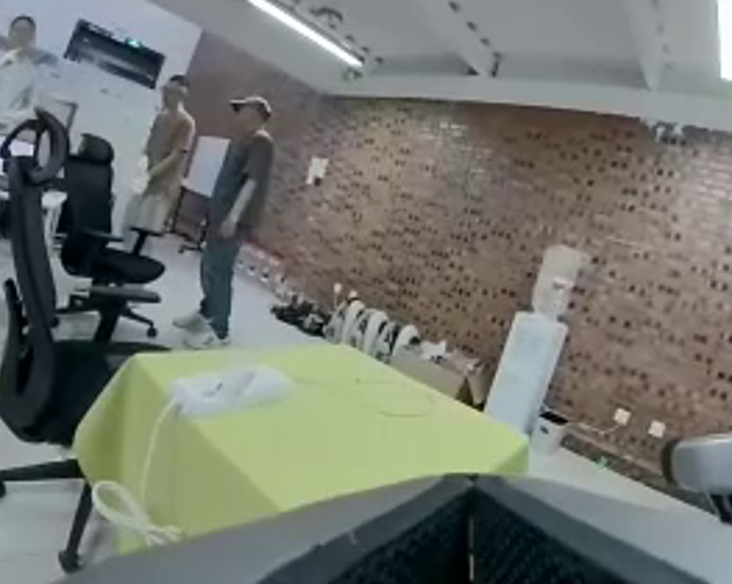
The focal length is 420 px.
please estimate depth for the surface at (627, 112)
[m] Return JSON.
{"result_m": 2.466}
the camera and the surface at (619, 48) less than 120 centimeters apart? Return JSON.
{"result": false}
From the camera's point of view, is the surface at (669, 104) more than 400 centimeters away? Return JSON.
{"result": false}
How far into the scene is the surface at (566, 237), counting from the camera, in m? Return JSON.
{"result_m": 2.756}
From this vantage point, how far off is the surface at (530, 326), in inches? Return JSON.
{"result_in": 103.1}
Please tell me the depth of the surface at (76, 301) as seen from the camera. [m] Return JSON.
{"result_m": 2.634}
